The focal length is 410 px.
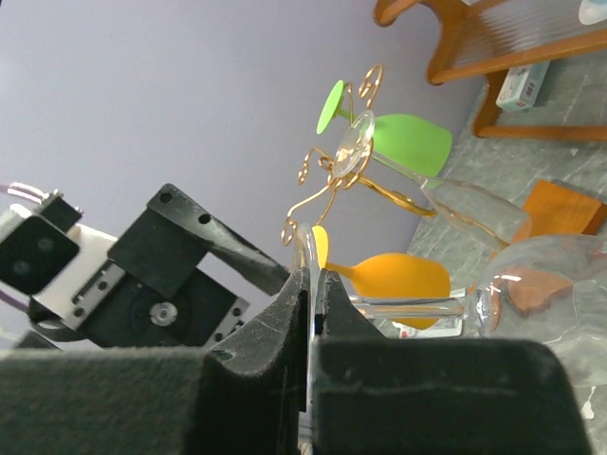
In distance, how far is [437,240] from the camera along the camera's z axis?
2.630 ft

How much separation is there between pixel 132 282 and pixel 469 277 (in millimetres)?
563

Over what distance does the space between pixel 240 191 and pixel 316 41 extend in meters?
0.329

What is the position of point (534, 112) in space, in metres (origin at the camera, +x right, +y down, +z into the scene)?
(0.395, -0.197, 0.671)

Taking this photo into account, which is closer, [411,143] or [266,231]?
[411,143]

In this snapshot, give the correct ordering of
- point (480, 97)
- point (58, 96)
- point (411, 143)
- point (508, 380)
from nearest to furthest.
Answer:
point (508, 380) < point (411, 143) < point (58, 96) < point (480, 97)

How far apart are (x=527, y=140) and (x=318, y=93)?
40.0cm

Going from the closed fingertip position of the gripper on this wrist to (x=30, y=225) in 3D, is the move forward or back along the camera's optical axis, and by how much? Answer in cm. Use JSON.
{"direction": "forward", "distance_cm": 10.0}

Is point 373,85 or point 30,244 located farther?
point 373,85

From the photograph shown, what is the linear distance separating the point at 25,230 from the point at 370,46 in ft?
2.411

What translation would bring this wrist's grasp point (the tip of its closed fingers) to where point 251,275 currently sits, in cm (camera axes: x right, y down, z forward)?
(-3.5, 1.0, 9.0)

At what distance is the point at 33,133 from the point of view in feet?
2.569

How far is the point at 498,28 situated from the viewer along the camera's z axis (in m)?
0.586

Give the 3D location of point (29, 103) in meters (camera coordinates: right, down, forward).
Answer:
(-0.490, -0.223, 0.772)

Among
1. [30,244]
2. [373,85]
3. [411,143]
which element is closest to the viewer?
[30,244]

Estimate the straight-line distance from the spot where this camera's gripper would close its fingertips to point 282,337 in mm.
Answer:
67

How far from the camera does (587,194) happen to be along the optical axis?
0.519 meters

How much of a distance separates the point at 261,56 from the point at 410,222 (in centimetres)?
46.2

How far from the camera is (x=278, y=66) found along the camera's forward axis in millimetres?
800

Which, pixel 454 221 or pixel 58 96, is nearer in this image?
pixel 454 221

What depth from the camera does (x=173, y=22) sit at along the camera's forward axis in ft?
2.505

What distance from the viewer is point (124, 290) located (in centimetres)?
26.9

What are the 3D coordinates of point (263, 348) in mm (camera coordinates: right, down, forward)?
(-7, 22, 77)

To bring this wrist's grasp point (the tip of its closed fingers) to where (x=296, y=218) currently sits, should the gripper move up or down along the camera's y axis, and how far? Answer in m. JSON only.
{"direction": "up", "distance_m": 0.037}

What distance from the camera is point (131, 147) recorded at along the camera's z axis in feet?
2.630

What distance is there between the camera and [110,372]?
0.033 metres

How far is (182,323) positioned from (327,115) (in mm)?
349
